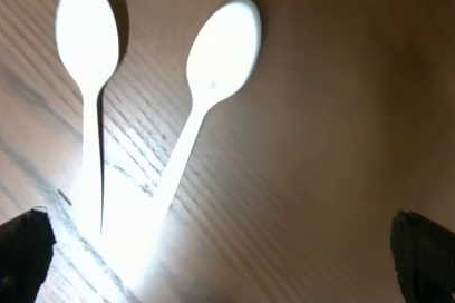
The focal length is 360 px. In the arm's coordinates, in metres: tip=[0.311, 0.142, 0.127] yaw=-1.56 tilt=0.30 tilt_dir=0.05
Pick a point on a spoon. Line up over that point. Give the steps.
Spoon: pixel (87, 35)
Where the gripper would land: (218, 123)
Offset right in the image ≈ -0.080 m
Offset up in the image ≈ 0.055 m
Image right, in the arm's axes = (cos(yaw), sin(yaw)) = (cos(-1.56), sin(-1.56)) = (0.011, -1.000)
Image up, in the arm's axes = (-sin(yaw), cos(yaw)) = (1.000, 0.011)
Move = offset right × image right + offset up × image up = -0.080 × (0.011, -1.000) + 0.055 × (1.000, 0.011) = (0.054, 0.081) m
Goal = tip + move = (0.311, 0.142) + (0.054, 0.081) = (0.365, 0.223) m
Distance to move = √(0.054² + 0.081²) = 0.097 m
Lined up to begin with (within 0.02 m)? 0.097 ≥ 0.02, so no
